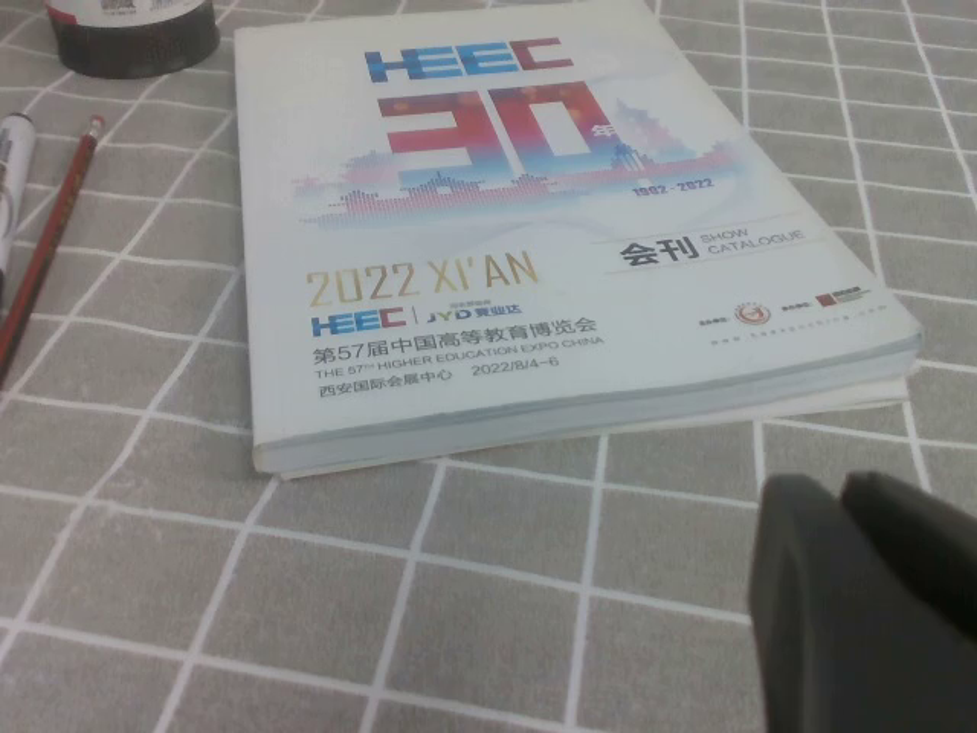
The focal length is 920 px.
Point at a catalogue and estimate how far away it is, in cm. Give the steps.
Position in the image: (504, 228)
Endpoints: (245, 256), (804, 200)
Size in pixels = sqrt((804 - 245)**2 + (256 - 200)**2) = 562 px
Real size ~ 21.2 cm
Distance = focal length * real size / size in pixels = 920 * 21.2 / 562 = 34.7 cm
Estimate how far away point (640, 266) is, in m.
0.327
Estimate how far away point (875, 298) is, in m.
0.311
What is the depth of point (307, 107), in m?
0.413
